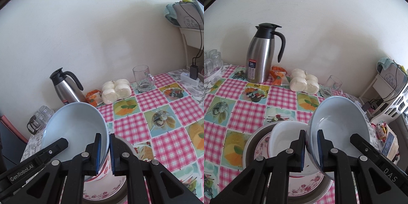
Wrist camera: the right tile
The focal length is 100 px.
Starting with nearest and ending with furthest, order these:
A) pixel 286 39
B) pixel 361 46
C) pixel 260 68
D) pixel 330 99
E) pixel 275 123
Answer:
pixel 330 99 → pixel 275 123 → pixel 260 68 → pixel 286 39 → pixel 361 46

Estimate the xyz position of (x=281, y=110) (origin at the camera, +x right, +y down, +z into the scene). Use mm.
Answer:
(-94, 32, 360)

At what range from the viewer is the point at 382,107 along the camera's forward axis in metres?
0.577

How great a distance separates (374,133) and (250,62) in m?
0.809

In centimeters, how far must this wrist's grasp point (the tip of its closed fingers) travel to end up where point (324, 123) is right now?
3.0

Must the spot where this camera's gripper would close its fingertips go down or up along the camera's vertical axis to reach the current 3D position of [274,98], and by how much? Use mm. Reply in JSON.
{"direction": "up", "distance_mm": 58}

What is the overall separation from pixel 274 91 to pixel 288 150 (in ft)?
1.236

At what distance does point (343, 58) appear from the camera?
54.1 cm

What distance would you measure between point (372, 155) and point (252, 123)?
32.6 cm

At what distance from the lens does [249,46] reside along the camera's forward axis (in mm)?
305

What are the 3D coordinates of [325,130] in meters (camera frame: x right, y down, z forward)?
(0.030, 0.044, 0.141)

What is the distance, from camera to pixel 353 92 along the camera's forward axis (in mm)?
745

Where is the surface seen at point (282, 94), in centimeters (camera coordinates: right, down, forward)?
(-10.6, -3.4, 41.9)

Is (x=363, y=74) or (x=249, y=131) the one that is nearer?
(x=249, y=131)

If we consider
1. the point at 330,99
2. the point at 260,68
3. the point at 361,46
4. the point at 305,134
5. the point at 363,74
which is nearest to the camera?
the point at 305,134

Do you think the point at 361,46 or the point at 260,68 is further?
the point at 361,46

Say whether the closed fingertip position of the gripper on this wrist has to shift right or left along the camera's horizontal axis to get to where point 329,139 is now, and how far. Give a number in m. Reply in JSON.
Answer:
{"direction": "right", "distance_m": 0.031}

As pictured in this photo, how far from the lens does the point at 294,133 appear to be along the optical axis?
0.189m

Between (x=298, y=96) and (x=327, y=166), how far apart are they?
1.311ft

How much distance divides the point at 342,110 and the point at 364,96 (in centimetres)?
78.4

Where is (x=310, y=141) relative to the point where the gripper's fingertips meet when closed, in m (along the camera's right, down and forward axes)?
(-0.001, -0.004, -0.038)

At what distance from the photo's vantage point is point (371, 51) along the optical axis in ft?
1.619

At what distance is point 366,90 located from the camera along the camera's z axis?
2.284ft

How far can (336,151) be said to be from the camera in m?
0.074

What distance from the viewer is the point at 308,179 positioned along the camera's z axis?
0.184 metres

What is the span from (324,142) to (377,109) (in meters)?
0.704

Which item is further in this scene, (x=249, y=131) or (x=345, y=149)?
(x=249, y=131)
